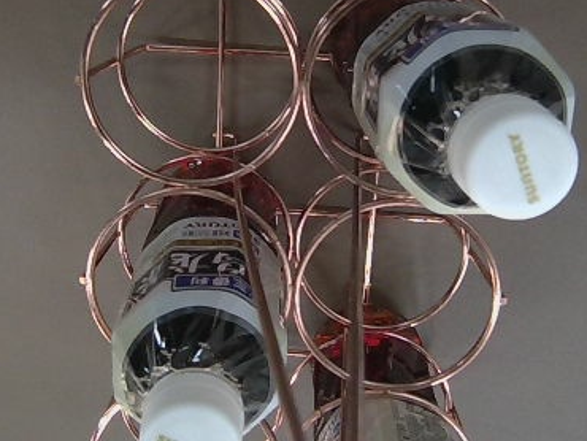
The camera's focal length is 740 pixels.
<question>Find the depth of the point at (57, 162). (in centimeters)</question>
<answer>42.5</answer>
<question>Tell me how far it is between the point at (91, 187) and the point at (165, 141). (in centimeters)</question>
<answer>5.7</answer>
<question>Depth reading at the point at (118, 95) (centimeters)?</question>
<answer>41.0</answer>
<question>I'm trying to tell which is farther from the camera, the point at (91, 187) or the point at (375, 121).</question>
<answer>point at (91, 187)</answer>
<question>Could you estimate how far the point at (579, 172) is from the camera (centimeters)?</question>
<answer>40.7</answer>
<question>camera to the point at (286, 173) distance pls
(in centimeters)</question>
<answer>41.8</answer>
